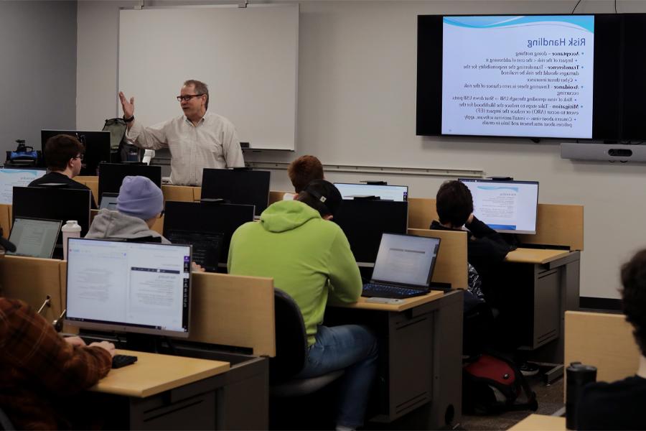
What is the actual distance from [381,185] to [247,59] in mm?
2678

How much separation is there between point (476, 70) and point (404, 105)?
0.71m

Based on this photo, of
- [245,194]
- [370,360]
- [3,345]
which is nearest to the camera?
[3,345]

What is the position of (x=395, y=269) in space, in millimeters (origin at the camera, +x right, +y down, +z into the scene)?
(337, 253, 4160)

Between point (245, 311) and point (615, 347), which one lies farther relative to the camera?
point (245, 311)

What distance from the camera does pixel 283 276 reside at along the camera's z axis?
3482mm

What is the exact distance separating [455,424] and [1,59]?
5392 mm

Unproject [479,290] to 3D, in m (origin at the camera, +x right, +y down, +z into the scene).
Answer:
(0.81, 0.39, 4.60)

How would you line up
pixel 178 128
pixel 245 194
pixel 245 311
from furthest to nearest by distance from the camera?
pixel 178 128 > pixel 245 194 > pixel 245 311

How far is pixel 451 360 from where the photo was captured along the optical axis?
4238mm

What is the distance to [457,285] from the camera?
4.25m

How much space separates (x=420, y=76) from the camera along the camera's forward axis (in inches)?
291

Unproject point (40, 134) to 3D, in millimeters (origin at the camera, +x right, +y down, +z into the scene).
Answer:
(-2600, -743, 8203)

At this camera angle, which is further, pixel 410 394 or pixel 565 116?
pixel 565 116

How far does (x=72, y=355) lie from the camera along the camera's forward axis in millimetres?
2455

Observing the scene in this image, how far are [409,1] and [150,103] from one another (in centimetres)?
254

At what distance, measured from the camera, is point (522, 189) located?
570 cm

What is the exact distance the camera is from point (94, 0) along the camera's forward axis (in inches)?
336

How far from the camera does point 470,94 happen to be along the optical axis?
23.8ft

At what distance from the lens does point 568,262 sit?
5453 millimetres

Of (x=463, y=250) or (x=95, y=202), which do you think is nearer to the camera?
(x=463, y=250)

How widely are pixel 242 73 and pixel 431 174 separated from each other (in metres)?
1.89

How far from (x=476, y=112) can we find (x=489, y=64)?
396 mm
